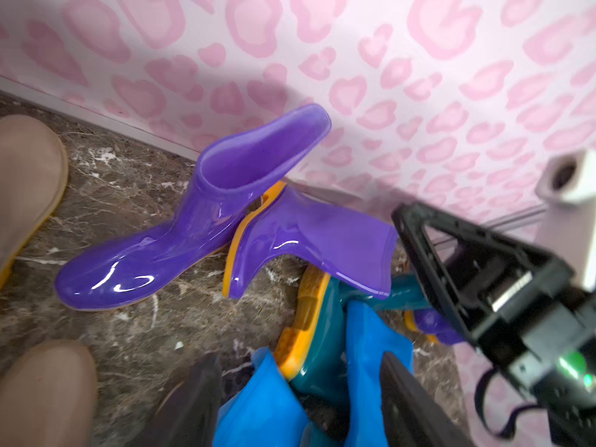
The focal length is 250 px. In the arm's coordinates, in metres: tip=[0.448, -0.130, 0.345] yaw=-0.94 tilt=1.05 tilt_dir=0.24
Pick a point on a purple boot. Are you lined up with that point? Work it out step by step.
Purple boot: at (341, 239)
Where the gripper would land, going straight down: (164, 357)
Offset right in the image ≈ 0.226 m
Offset up in the image ≈ 0.172 m
Image right, in the arm's axes = (cos(yaw), sin(yaw)) = (cos(-0.94), sin(-0.94)) = (0.590, -0.808)
Image up, in the arm's axes = (-sin(yaw), cos(yaw)) = (0.808, 0.590)
Move = offset right · image right + offset up · image up = 0.226 · (0.590, -0.808) + 0.172 · (0.808, 0.590) = (0.272, -0.081) m
Target = tip + move = (0.448, -0.130) + (0.272, -0.081) = (0.720, -0.211) m
Distance to move = √(0.272² + (-0.081)²) = 0.284 m
Lined up (within 0.02 m)? 0.284 ≥ 0.02, so no
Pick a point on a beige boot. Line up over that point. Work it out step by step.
Beige boot: at (8, 174)
Where the gripper would land, going straight down: (164, 357)
Offset right in the image ≈ -0.201 m
Offset up in the image ≈ 0.166 m
Image right, in the arm's axes = (cos(yaw), sin(yaw)) = (cos(-0.94), sin(-0.94)) = (0.590, -0.808)
Image up, in the arm's axes = (-sin(yaw), cos(yaw)) = (0.808, 0.590)
Move = offset right · image right + offset up · image up = -0.201 · (0.590, -0.808) + 0.166 · (0.808, 0.590) = (0.016, 0.260) m
Target = tip + move = (0.448, -0.130) + (0.016, 0.260) = (0.464, 0.130) m
Distance to move = √(0.016² + 0.260²) = 0.260 m
Lined up before moving (within 0.02 m)? 0.260 ≥ 0.02, so no
